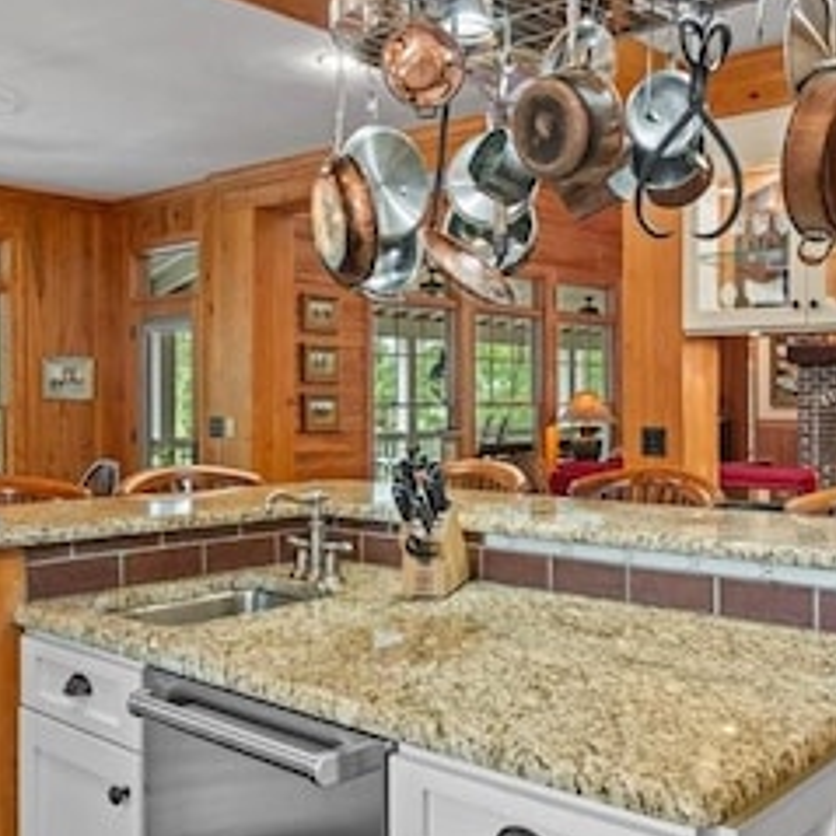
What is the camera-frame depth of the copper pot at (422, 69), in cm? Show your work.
Edges: (420, 17), (420, 111)
True size across the line of sight ≈ 17.7 cm
Size in the image = 111 − 17 = 94 px
Focal length ≈ 1040 px
Depth = focal length × true size ÷ size in the image = 1040 × 17.7 ÷ 94 = 195.8 cm
